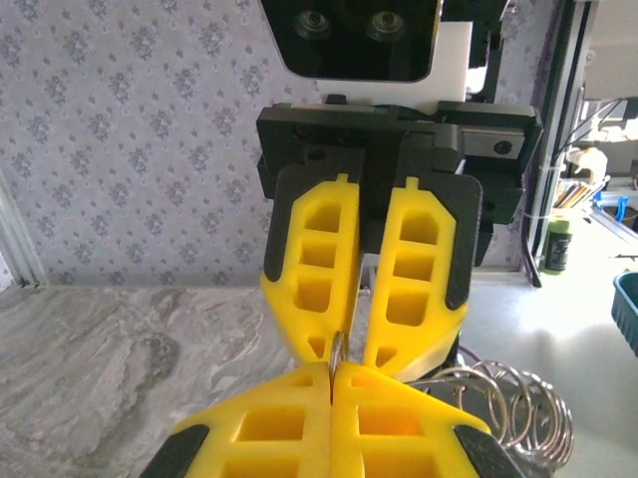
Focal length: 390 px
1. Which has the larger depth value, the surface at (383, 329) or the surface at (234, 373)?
The surface at (234, 373), it's more distant.
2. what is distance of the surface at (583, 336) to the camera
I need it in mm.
Approximately 573 mm.
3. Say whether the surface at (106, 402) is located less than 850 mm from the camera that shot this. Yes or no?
Yes
